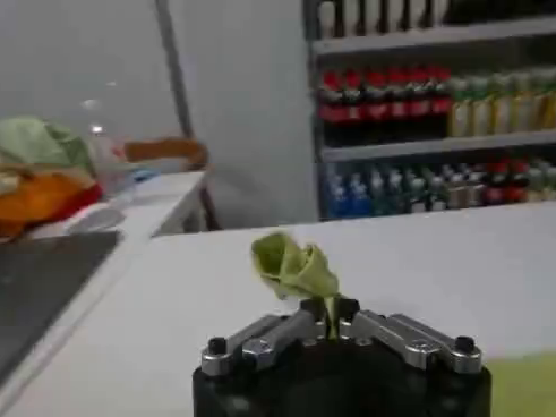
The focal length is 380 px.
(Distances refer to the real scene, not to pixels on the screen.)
distance from pixel (482, 145) to pixel (476, 169) is roughly 0.15 m
The depth of pixel (307, 103) is 1.81 m.
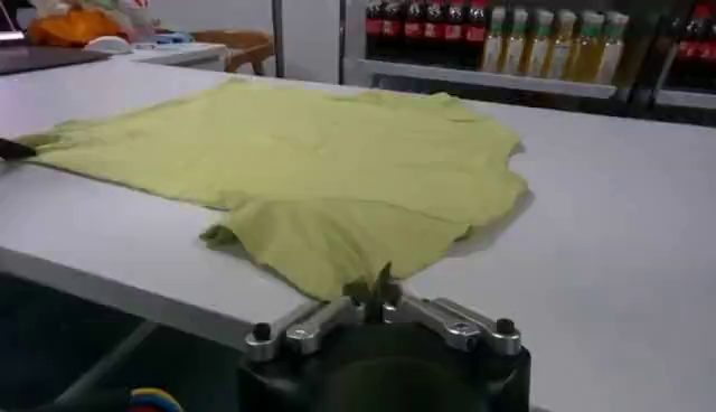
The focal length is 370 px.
distance from pixel (46, 189) to pixel (359, 29) is roughly 1.39 m
The depth of pixel (241, 95) is 0.63 m.
